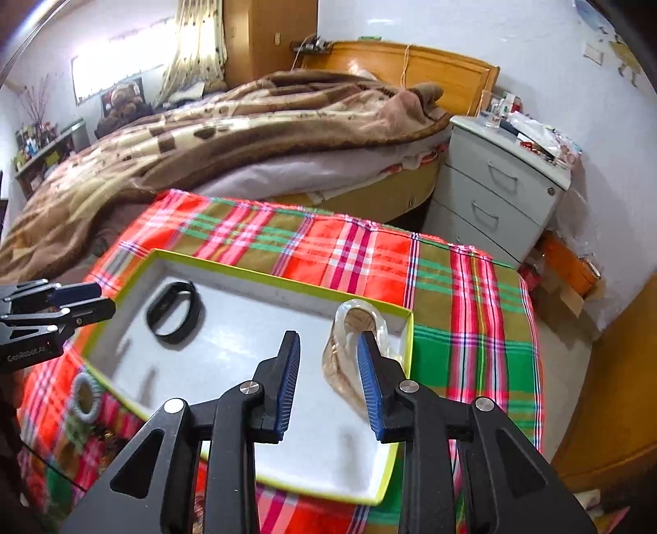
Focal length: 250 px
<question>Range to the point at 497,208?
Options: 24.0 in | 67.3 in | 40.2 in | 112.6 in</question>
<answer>24.0 in</answer>
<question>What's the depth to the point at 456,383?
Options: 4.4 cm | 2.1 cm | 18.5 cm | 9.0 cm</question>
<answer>18.5 cm</answer>
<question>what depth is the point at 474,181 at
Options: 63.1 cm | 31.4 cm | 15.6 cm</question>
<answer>63.1 cm</answer>
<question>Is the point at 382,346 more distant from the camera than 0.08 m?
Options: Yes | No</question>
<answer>Yes</answer>
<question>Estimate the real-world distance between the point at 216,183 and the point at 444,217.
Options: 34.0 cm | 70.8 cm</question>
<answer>70.8 cm</answer>
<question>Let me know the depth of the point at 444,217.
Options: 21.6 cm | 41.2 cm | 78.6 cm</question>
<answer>78.6 cm</answer>
